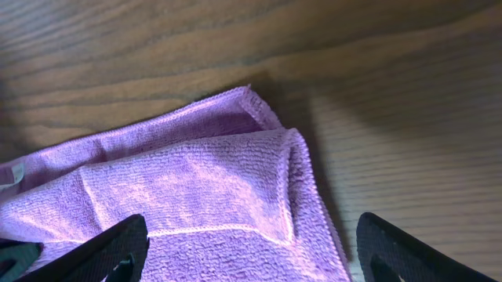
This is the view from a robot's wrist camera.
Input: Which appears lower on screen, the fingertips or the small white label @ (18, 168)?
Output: the fingertips
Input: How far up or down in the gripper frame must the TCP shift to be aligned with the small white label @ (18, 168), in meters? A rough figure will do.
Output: 0.04 down
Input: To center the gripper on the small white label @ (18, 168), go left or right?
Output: left
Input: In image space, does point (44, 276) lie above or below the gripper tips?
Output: below
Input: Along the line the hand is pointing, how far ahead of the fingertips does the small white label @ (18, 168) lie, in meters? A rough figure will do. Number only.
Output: 0.12
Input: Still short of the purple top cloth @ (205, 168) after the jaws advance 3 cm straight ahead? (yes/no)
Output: yes
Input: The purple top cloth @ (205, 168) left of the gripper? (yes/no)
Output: yes
